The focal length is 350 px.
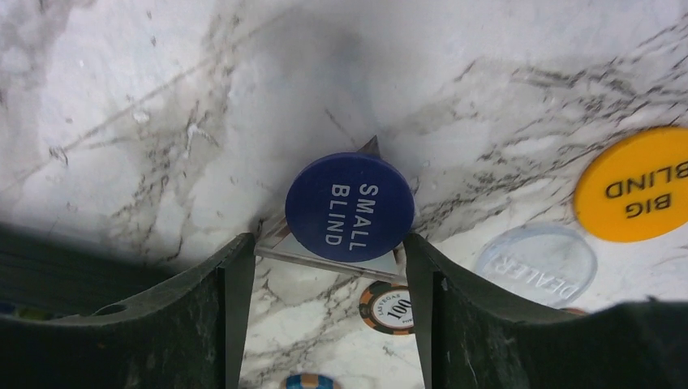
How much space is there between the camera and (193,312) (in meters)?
0.08

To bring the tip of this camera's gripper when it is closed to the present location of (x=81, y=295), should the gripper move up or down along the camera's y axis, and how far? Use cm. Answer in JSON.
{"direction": "down", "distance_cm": 2.0}

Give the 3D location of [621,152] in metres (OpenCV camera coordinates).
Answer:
(0.097, -0.015, 0.122)

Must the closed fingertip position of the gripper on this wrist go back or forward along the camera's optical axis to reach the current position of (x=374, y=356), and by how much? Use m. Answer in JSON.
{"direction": "forward", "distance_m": 0.048}

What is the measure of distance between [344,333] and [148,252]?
10.5 cm

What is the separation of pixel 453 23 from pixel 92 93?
123 mm

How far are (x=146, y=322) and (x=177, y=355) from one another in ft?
0.05

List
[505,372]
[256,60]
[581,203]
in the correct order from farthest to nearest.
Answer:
[581,203] → [256,60] → [505,372]

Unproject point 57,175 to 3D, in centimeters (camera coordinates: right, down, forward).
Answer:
(-11.6, -0.8, 14.0)

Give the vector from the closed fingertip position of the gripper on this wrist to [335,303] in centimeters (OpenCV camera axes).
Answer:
(0.0, 3.4, 2.5)

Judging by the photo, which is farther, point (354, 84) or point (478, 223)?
point (478, 223)

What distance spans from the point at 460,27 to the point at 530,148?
0.05m

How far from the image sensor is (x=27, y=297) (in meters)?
0.13

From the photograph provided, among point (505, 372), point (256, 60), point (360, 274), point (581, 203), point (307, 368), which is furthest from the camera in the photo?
point (307, 368)

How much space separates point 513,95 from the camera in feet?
0.38

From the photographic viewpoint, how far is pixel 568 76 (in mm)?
112

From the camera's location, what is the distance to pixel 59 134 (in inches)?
5.14

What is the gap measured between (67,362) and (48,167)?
123 millimetres

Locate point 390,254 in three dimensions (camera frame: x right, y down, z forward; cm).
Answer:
(2.0, 2.5, 15.4)

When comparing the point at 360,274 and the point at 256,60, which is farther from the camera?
the point at 360,274

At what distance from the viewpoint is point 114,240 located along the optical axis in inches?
6.23

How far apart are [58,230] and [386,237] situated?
0.481ft

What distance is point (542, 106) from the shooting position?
0.12 m

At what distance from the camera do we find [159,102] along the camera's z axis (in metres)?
0.12

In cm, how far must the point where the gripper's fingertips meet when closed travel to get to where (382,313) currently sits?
5.3

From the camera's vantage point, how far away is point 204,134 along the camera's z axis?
0.421 ft

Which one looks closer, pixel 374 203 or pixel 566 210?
pixel 374 203
